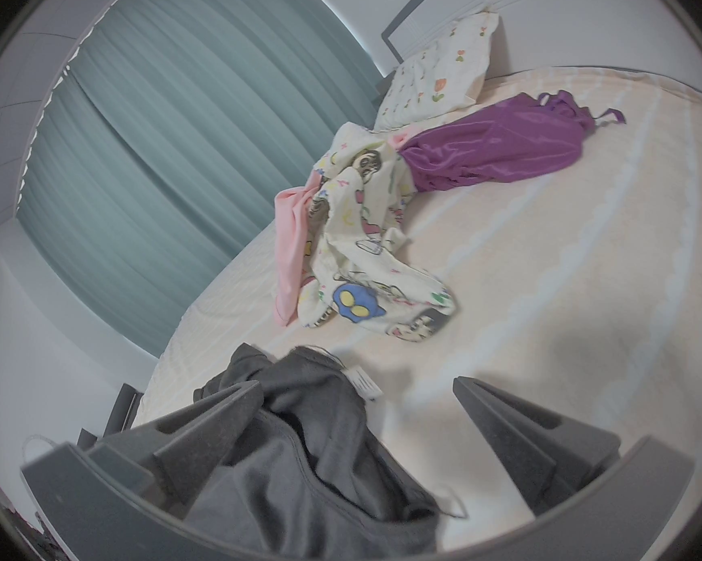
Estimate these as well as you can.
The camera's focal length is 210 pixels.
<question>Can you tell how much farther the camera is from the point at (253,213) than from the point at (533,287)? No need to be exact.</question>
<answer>Approx. 1.2 meters</answer>
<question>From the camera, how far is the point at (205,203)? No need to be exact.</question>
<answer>Approx. 1.2 meters</answer>
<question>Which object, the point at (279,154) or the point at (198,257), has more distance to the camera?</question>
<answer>The point at (198,257)</answer>
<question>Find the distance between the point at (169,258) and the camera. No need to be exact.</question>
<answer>Approx. 1.3 meters</answer>
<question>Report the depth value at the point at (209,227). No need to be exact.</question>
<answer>Approx. 1.3 meters</answer>
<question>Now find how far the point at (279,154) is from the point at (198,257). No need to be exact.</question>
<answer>Approx. 1.0 meters</answer>
